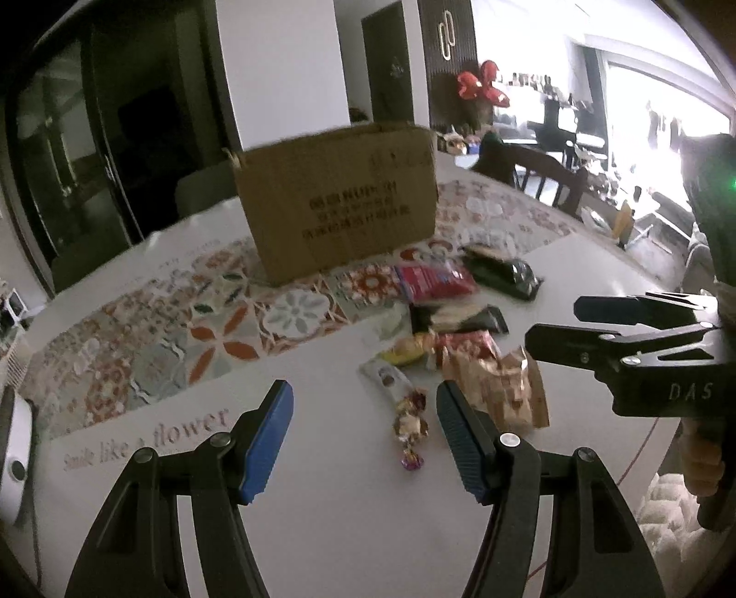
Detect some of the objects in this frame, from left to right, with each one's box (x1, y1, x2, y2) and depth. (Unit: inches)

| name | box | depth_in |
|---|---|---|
| cardboard box | [234, 124, 438, 285] | 11.0 |
| red snack packet | [396, 262, 477, 303] | 10.8 |
| black snack packet | [409, 302, 508, 334] | 9.8 |
| red snack packet | [424, 331, 500, 368] | 8.4 |
| brown snack packet | [443, 347, 549, 434] | 6.6 |
| black snack packet | [462, 244, 543, 301] | 10.6 |
| dark wooden chair | [506, 145, 587, 219] | 22.7 |

